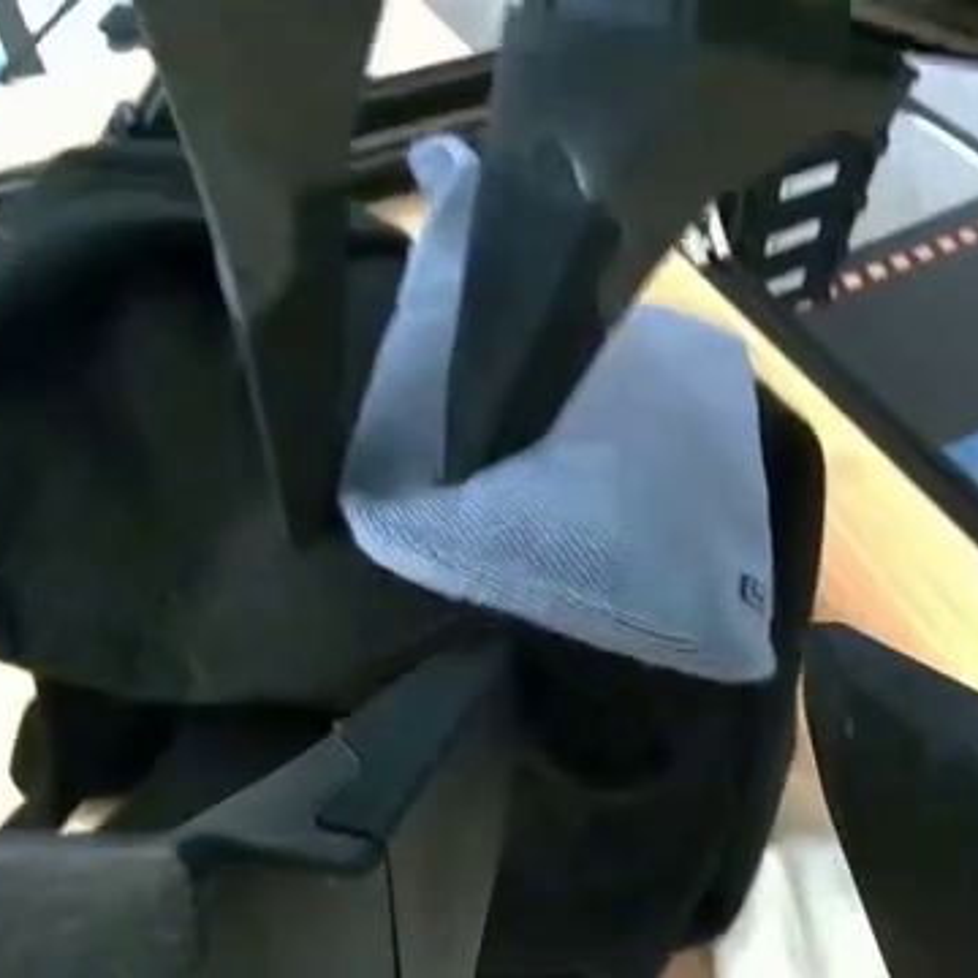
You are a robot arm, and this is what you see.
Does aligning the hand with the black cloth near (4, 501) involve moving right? no
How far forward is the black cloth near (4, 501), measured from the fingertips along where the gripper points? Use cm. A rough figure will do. Around 4 cm to go.
